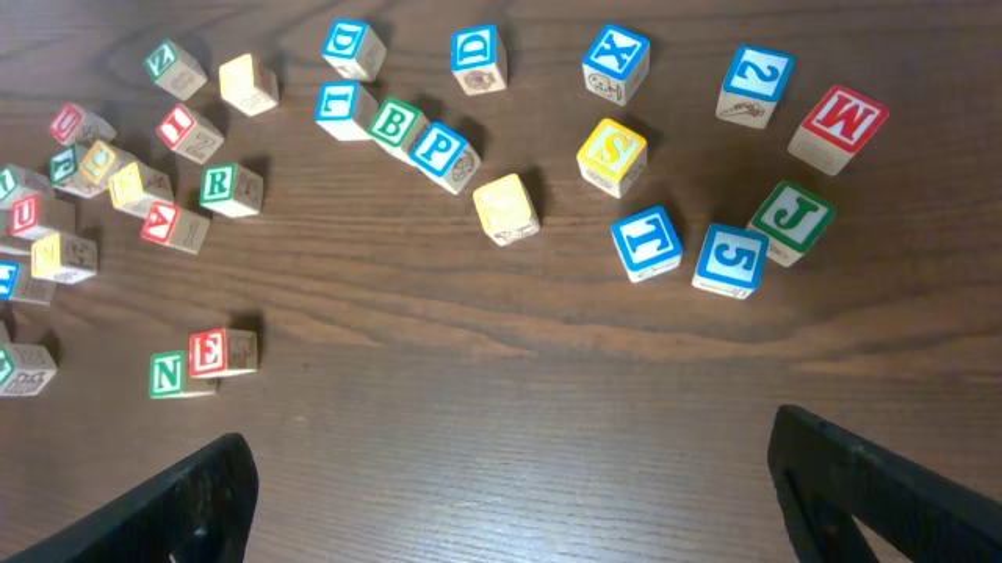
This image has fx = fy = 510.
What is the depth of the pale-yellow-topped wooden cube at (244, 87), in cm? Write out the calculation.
True span ≈ 4.2 cm
Endpoints: (224, 97), (273, 73)
Span in pixels = √((273 - 224)² + (97 - 73)²) = 55 px
Depth = focal length · true span / span in pixels = 510 · 4.2 / 55 = 38.9 cm
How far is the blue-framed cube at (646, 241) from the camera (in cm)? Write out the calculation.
True span ≈ 3.4 cm
Endpoints: (636, 214), (659, 272)
Span in pixels = √((659 - 636)² + (272 - 214)²) = 62 px
Depth = focal length · true span / span in pixels = 510 · 3.4 / 62 = 28.0 cm
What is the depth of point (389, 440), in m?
0.32
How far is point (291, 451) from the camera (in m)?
0.34
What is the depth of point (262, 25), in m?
0.43
